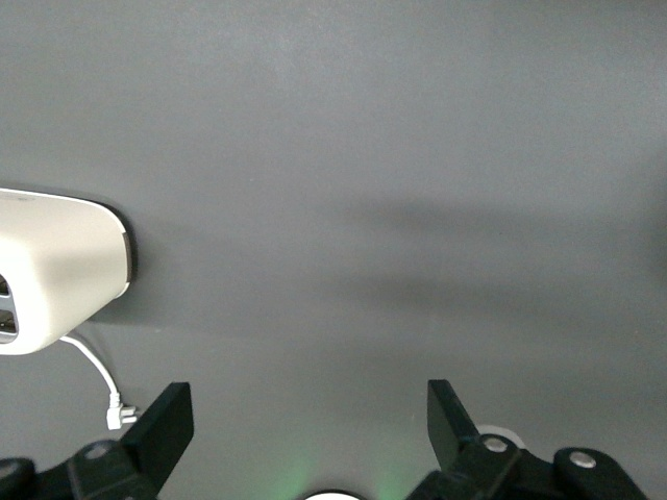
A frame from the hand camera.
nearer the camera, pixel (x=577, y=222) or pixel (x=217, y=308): pixel (x=577, y=222)
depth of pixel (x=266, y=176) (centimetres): 48.4
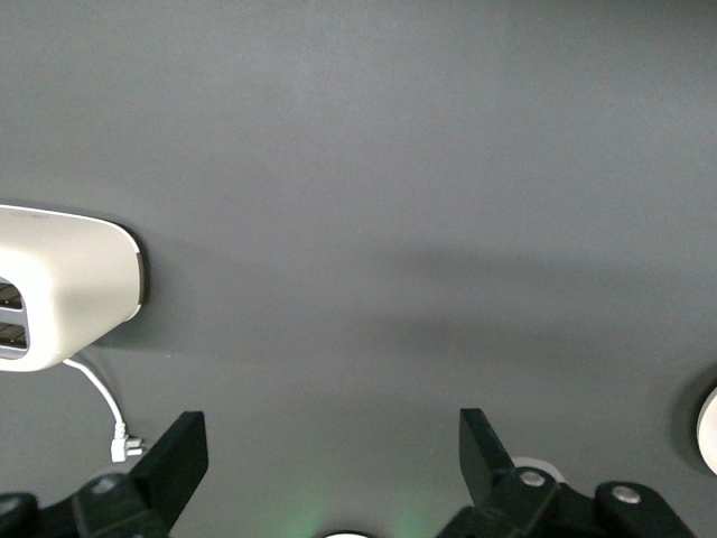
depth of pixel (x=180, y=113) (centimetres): 49.7
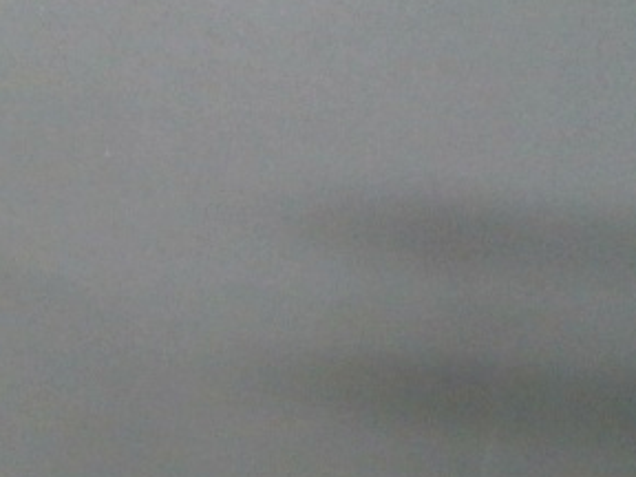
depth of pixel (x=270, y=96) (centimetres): 48.0
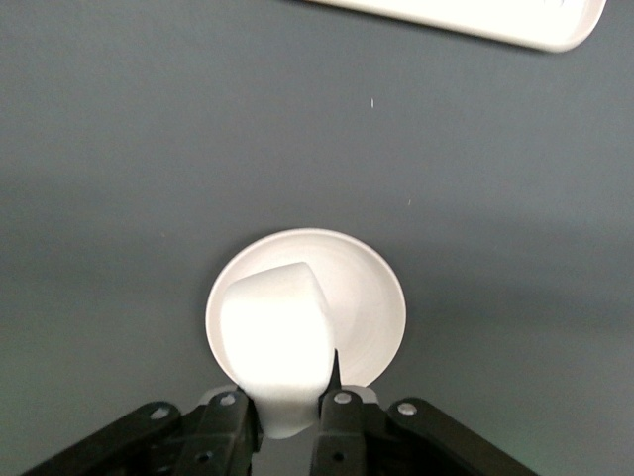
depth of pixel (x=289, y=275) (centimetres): 13.8
